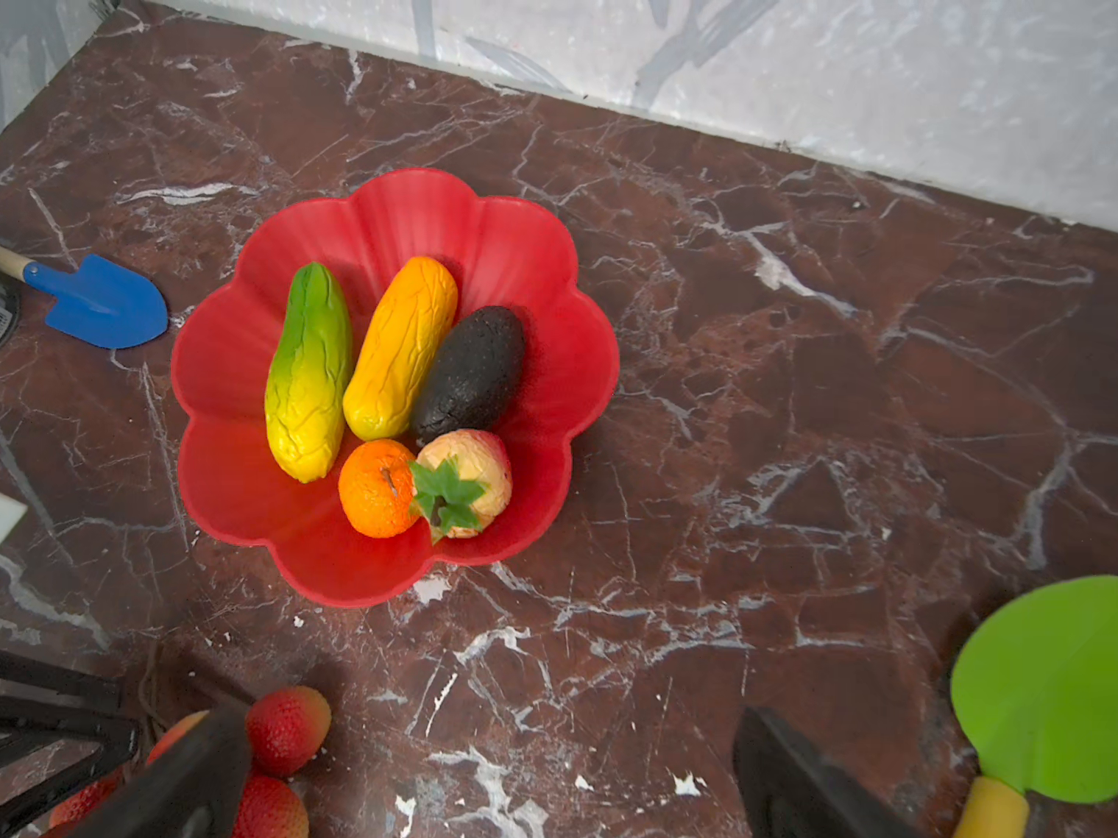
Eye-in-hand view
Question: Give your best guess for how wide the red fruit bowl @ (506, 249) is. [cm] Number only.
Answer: 24.4

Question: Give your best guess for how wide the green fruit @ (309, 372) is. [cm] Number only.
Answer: 4.4

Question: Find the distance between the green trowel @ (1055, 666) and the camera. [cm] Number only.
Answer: 23.6

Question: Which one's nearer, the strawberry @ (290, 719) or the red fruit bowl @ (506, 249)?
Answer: strawberry

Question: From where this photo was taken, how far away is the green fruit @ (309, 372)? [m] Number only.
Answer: 0.285

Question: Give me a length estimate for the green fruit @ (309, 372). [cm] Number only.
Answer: 12.3

